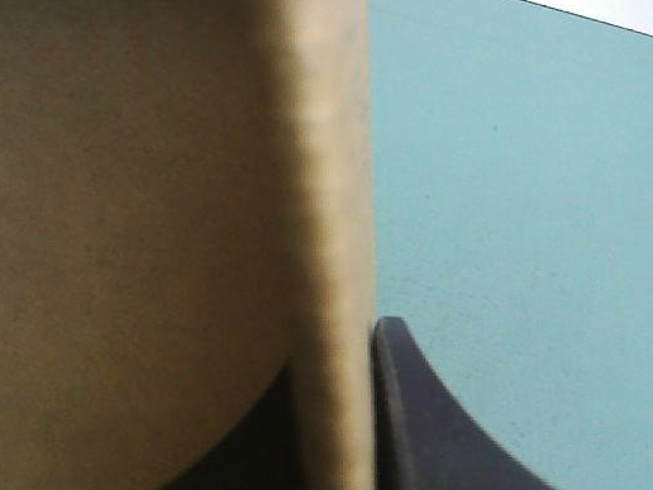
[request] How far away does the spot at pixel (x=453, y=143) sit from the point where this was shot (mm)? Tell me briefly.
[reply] Along the camera's viewing axis, the spot at pixel (x=453, y=143) is 477 mm out.
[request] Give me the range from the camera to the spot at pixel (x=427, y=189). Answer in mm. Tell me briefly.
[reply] Looking through the camera, the spot at pixel (x=427, y=189) is about 460 mm away.
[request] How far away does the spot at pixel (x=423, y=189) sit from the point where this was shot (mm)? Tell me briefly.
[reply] The estimated depth of the spot at pixel (x=423, y=189) from the camera is 460 mm.
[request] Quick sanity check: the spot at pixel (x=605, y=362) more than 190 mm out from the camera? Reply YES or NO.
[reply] YES.
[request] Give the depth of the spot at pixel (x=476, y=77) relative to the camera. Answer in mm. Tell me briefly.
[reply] In this image, the depth of the spot at pixel (x=476, y=77) is roughly 501 mm.
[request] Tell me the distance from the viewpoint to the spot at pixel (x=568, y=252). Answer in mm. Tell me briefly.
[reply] The spot at pixel (x=568, y=252) lies at roughly 460 mm from the camera.
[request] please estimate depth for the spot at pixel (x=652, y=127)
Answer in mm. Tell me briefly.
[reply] The spot at pixel (x=652, y=127) has a depth from the camera of 509 mm.
